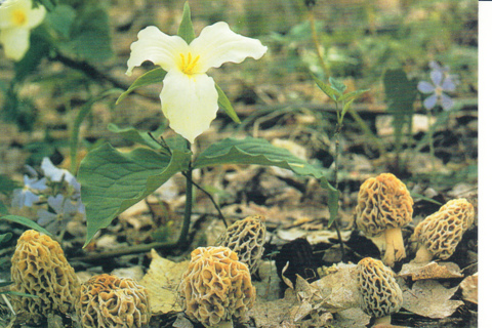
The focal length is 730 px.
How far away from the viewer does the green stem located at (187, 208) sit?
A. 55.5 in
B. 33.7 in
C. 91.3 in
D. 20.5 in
D
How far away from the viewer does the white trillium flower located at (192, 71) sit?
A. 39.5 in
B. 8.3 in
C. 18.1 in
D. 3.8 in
C
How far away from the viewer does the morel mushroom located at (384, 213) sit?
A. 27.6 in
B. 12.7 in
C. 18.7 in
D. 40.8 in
C
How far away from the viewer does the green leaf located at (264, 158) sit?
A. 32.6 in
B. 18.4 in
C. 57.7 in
B
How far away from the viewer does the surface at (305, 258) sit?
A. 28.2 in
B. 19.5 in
B
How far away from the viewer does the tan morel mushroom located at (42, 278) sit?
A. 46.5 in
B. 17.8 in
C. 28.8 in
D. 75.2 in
B
